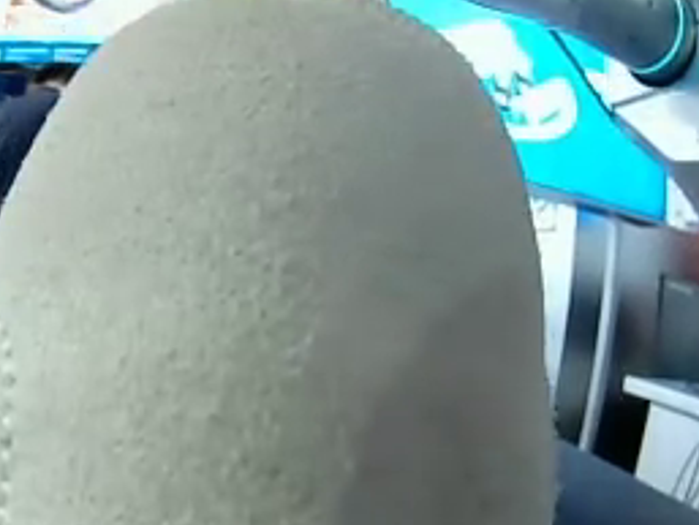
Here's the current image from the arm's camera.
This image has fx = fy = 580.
<question>Could you estimate how far the surface at (515, 99) is from the camera? (in metres) No need to be exact.</question>
<answer>1.7 metres</answer>
<question>Between the surface at (607, 80) and the surface at (504, 292), what's closest to the camera?</question>
<answer>the surface at (504, 292)</answer>
<question>How far off is the surface at (597, 330) from whoever took this picture? (in metres) No need to be exact.</question>
<answer>2.0 metres</answer>
<question>how far past the surface at (428, 110) is the surface at (667, 224), depth-wise
(in metres) No need to be exact.</question>
<answer>1.8 metres</answer>
<question>If I'm looking through this camera, how far away is the surface at (504, 91)? (in metres) No need to be exact.</question>
<answer>1.7 metres</answer>
<question>Estimate, in the real 3D scene, the distance from the surface at (515, 99) to the surface at (504, 292). (in metres) No need to be exact.</question>
<answer>1.8 metres</answer>
<question>Compute the norm of the vector from the surface at (597, 330) to the surface at (504, 91). (in metres) No need to be exact.</question>
<answer>0.9 metres</answer>
